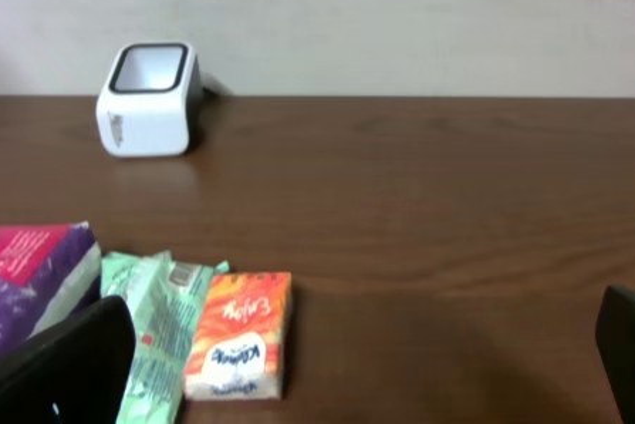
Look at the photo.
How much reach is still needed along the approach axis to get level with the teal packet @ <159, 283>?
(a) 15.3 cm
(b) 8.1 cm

a

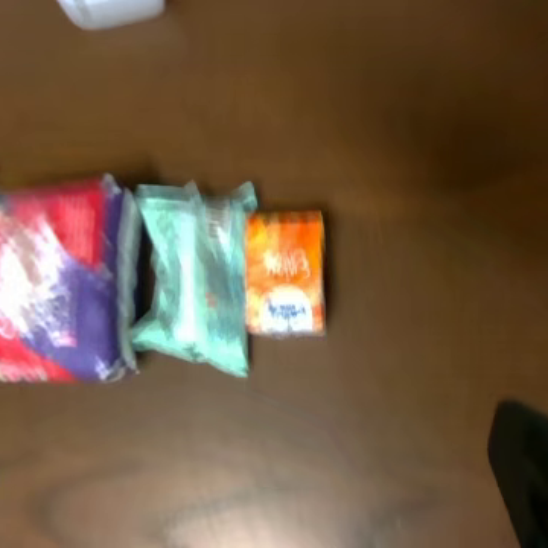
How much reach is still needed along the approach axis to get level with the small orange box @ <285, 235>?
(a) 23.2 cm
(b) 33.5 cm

a

